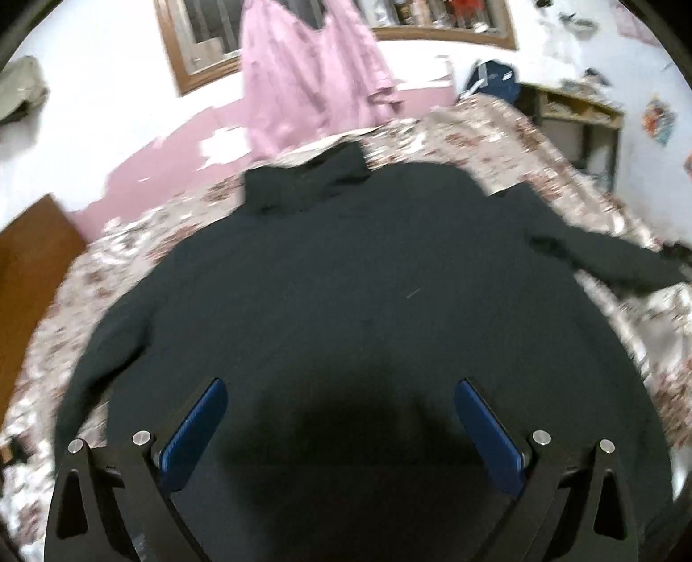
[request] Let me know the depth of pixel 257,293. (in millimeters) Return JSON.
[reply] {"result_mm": 294}
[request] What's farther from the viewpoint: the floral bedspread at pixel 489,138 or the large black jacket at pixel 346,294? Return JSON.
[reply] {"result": "floral bedspread"}
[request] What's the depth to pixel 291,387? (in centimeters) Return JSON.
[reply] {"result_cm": 20.3}
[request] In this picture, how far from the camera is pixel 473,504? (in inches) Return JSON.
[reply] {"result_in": 4.5}
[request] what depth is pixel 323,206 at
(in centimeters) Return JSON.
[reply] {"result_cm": 40.7}
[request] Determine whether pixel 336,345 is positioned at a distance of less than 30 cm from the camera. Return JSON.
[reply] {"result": true}
